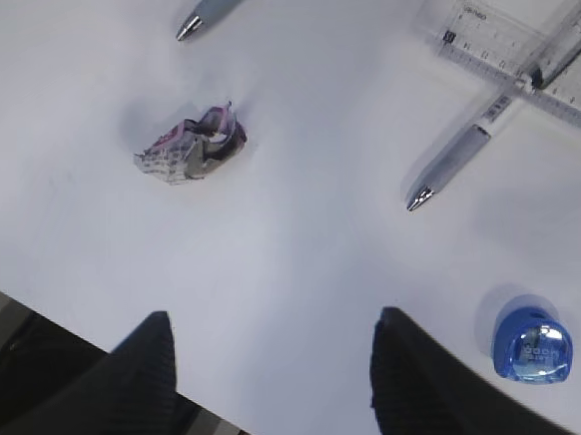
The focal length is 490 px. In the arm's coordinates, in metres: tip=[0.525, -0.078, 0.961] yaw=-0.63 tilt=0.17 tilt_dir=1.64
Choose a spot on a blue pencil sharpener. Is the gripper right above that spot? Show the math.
Blue pencil sharpener: at (533, 344)
Where the gripper would land: (294, 180)
Gap right in the image ≈ 0.131 m
Gap up in the image ≈ -0.081 m
Image right, in the arm's axes = (cos(yaw), sin(yaw)) = (cos(-0.63), sin(-0.63)) = (0.808, -0.589)
Image up, in the arm's axes = (-sin(yaw), cos(yaw)) = (0.589, 0.808)
Move = gap right × image right + gap up × image up = 0.131 × (0.808, -0.589) + (-0.081) × (0.589, 0.808) = (0.058, -0.143) m
Goal = tip + move = (0.525, -0.078) + (0.058, -0.143) = (0.583, -0.221) m
Distance to move = √(0.058² + (-0.143)²) = 0.154 m
Lined up (within 0.02 m)? 0.154 ≥ 0.02, so no
